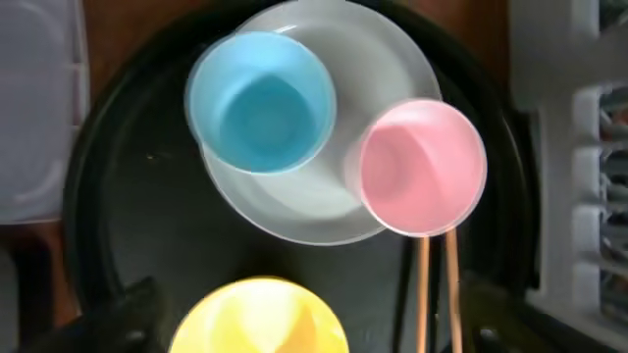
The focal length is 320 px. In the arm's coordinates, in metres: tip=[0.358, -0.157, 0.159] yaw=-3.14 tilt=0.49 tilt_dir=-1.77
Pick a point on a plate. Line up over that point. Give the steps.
Plate: at (293, 212)
Going straight down, the gripper lands at: (292, 225)
Error right in the image ≈ 0.002 m
Error up in the image ≈ 0.009 m
Image right, in the arm's axes = (cos(yaw), sin(yaw)) = (cos(-3.14), sin(-3.14)) = (-1.000, -0.002)
Image up, in the arm's axes = (-sin(yaw), cos(yaw)) = (0.002, -1.000)
Move = error right * image right + error up * image up = 0.002 * (-1.000, -0.002) + 0.009 * (0.002, -1.000) = (-0.002, -0.009) m
New position = tip + move = (0.358, -0.157) + (-0.002, -0.009) = (0.356, -0.166) m
Length of the move = sqrt((-0.002)^2 + (-0.009)^2) = 0.009 m
Lined up before the move (within 0.02 m)? 0.009 < 0.02, so yes
